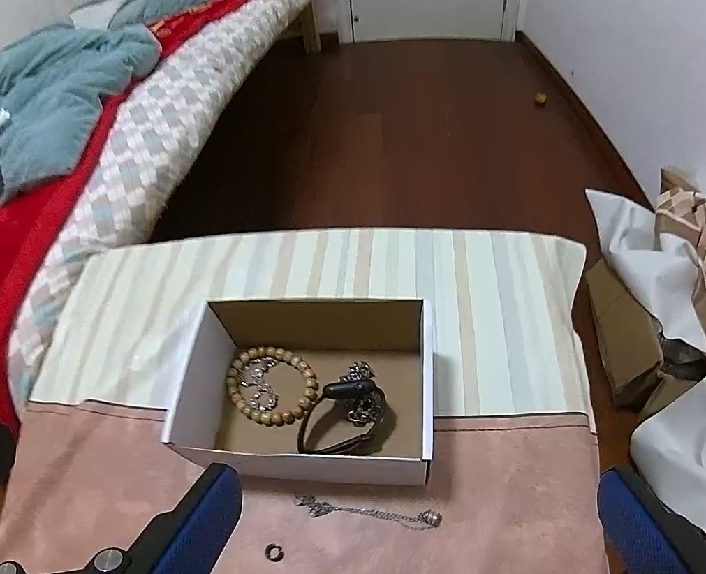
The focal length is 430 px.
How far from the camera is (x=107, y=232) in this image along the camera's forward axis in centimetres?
51.2

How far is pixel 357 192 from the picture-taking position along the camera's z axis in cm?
115.3

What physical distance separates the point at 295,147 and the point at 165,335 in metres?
1.073

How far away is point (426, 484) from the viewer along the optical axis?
274 mm

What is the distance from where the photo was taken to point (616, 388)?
625 mm

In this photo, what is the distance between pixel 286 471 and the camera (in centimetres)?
26.7

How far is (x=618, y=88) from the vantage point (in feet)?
3.323

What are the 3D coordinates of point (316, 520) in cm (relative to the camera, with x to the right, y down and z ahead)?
(-3.0, 16.0, 26.8)

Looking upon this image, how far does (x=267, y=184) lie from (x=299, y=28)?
1.214m

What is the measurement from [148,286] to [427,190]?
0.848 meters

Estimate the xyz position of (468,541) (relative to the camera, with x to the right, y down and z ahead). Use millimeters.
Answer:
(74, 170, 244)

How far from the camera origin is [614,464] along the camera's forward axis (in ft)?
2.029

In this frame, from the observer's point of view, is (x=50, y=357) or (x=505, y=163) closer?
(x=50, y=357)

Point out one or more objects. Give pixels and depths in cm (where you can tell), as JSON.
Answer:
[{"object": "wooden bead bracelet", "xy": [276, 384]}, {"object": "open white cardboard box", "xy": [311, 468], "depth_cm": 25.3}, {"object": "striped cloth", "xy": [492, 290], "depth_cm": 37.3}, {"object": "black band", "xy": [339, 422]}, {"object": "silver necklace", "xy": [370, 510]}]

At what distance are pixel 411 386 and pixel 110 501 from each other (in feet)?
0.903

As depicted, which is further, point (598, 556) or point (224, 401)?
point (224, 401)

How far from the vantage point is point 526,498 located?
25.6 centimetres

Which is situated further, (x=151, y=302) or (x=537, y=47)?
(x=537, y=47)
